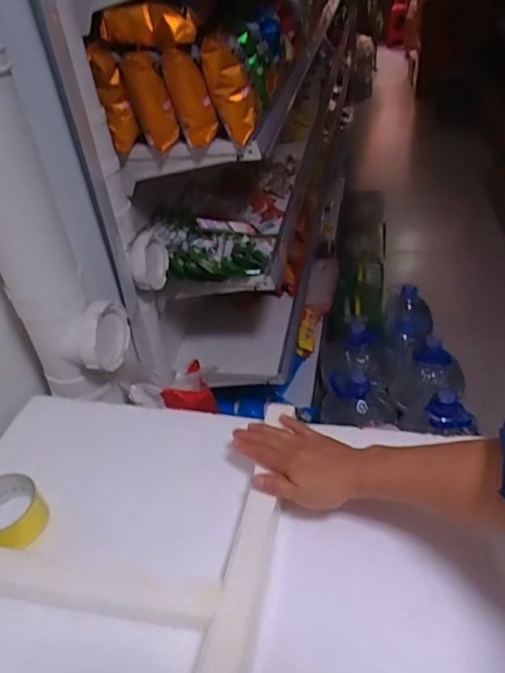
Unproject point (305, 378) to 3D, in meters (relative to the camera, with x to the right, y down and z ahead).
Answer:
(0.190, 0.149, 1.858)

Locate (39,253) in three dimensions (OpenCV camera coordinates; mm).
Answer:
(-321, -125, 781)

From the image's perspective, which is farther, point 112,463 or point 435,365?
point 435,365

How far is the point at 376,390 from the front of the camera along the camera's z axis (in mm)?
1573

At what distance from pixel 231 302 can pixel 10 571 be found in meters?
1.19

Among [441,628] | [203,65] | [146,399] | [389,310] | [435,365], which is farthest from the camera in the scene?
[389,310]

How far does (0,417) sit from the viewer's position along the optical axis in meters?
0.83

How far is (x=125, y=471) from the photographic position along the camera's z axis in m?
0.69

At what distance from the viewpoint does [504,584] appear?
51.0cm

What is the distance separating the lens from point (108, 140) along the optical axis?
3.182ft

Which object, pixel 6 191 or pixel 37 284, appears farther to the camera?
pixel 37 284

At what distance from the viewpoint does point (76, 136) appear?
81.6cm

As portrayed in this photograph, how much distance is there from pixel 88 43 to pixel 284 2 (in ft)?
2.38

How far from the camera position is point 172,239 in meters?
1.28

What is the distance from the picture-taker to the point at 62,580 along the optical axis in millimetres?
551

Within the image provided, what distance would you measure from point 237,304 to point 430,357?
2.027ft

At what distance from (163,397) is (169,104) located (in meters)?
0.56

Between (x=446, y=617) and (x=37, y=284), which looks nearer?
(x=446, y=617)

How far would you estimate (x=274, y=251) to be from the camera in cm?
127.5

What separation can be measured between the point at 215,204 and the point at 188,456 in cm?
97.1

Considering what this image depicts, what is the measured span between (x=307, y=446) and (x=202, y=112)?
0.72 metres

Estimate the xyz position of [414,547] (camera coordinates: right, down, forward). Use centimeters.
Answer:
(17.2, 22.4, 55.1)

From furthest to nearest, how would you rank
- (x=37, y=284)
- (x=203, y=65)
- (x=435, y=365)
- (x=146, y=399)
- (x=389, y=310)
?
(x=389, y=310) → (x=435, y=365) → (x=146, y=399) → (x=203, y=65) → (x=37, y=284)
